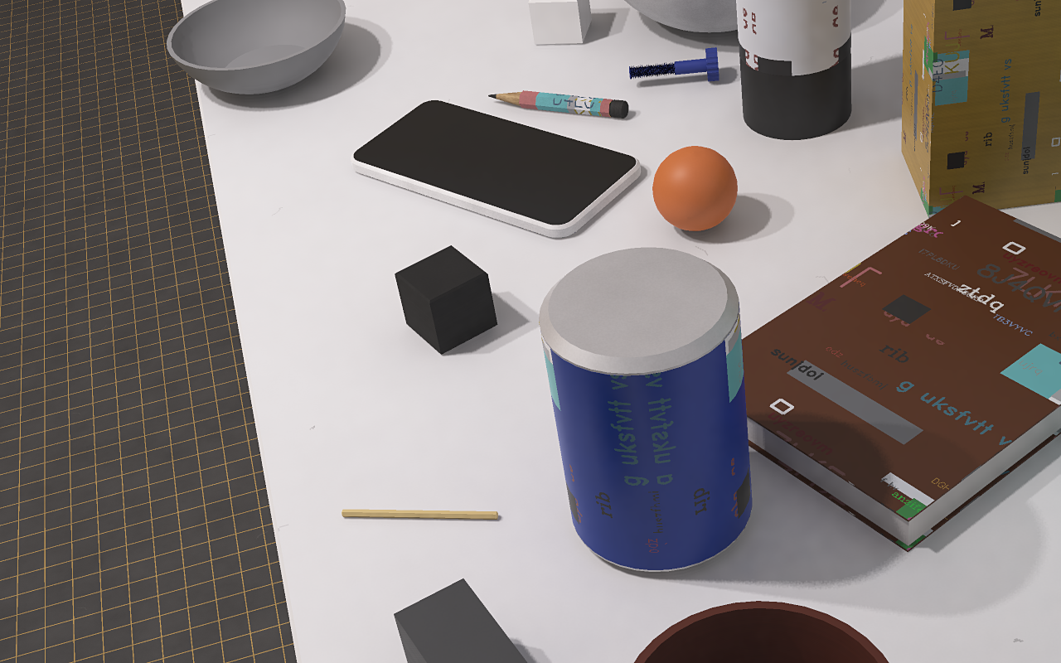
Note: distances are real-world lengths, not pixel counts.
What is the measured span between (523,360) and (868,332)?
15.9 cm

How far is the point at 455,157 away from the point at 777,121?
0.18m

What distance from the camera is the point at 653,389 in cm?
54.1

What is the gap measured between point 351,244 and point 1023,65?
34.9 centimetres

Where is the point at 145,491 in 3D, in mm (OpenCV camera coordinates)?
(-476, 198, 1892)

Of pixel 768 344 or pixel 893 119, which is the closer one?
pixel 768 344

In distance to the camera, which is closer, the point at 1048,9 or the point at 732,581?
the point at 732,581

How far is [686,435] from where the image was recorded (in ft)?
1.83

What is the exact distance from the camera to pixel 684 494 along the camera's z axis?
1.884 ft

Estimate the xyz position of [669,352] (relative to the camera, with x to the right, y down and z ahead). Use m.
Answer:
(0.049, 0.007, 0.537)

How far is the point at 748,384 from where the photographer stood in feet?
2.16

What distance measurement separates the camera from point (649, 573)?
23.79 inches

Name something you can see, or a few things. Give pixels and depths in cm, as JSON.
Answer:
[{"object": "ball", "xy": [695, 188], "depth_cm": 75.2}, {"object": "can", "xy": [650, 406], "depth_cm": 54.5}]

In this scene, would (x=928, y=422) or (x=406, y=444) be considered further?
(x=406, y=444)

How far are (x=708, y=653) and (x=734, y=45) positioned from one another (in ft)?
1.71

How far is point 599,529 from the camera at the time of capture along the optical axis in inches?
23.50

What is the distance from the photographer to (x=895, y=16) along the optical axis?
0.93 meters

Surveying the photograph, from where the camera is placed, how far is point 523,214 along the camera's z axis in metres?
0.80
